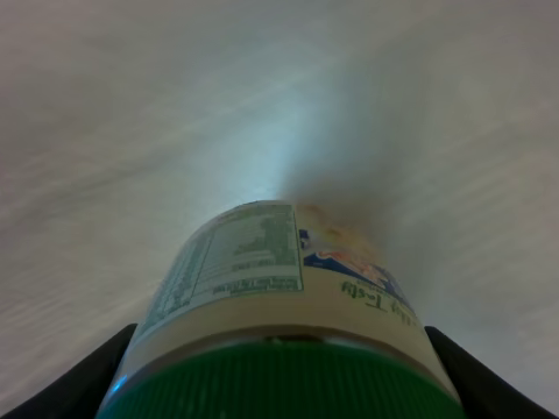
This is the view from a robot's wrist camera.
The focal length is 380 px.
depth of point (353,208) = 25.7 centimetres
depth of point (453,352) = 7.6 centimetres
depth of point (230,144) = 26.1 centimetres
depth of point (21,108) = 27.3 centimetres
